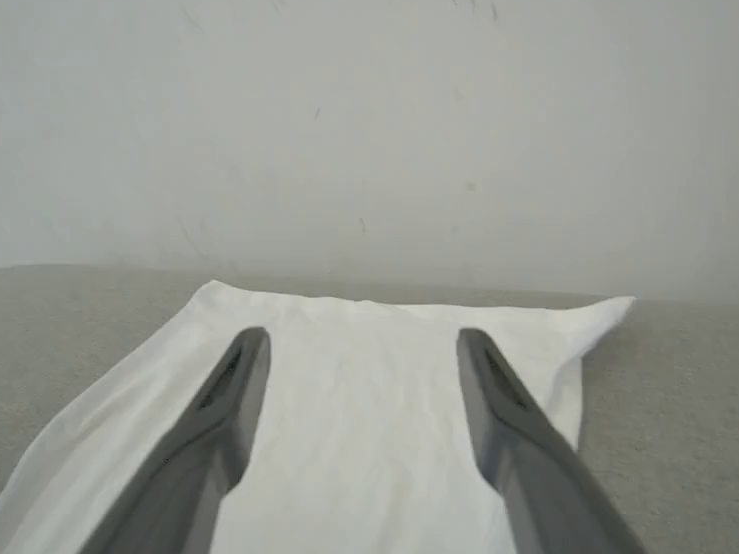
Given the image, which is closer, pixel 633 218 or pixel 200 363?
pixel 200 363

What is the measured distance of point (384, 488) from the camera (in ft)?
0.802

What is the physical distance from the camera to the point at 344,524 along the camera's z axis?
0.231 metres

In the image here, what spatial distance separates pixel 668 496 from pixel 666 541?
0.024 m

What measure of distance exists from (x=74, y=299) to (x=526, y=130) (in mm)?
460

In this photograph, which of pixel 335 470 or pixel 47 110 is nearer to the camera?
pixel 335 470

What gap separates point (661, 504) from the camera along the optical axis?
0.734 ft

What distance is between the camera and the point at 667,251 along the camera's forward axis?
465 mm

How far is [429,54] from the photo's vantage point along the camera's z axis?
432mm

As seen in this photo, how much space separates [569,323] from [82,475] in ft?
1.053

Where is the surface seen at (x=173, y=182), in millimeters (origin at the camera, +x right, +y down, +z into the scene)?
(-253, -121, 630)

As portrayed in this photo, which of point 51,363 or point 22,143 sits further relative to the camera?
point 22,143

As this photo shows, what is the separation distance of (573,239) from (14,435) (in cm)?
49.1

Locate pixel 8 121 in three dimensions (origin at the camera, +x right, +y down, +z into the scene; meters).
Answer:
(-0.498, -0.215, 0.663)

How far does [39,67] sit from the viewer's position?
58.7 cm

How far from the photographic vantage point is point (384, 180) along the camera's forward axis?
0.523 metres

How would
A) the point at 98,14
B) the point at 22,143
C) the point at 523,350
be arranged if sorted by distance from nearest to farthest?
the point at 523,350 → the point at 98,14 → the point at 22,143

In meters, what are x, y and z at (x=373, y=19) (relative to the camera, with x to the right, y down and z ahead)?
(0.003, -0.226, 0.430)

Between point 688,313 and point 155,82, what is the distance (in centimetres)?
56.3

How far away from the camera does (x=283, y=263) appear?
0.646 m

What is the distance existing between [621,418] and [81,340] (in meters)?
0.407

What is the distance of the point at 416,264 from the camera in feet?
1.880

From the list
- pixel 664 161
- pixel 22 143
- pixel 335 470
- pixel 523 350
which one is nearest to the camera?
pixel 335 470
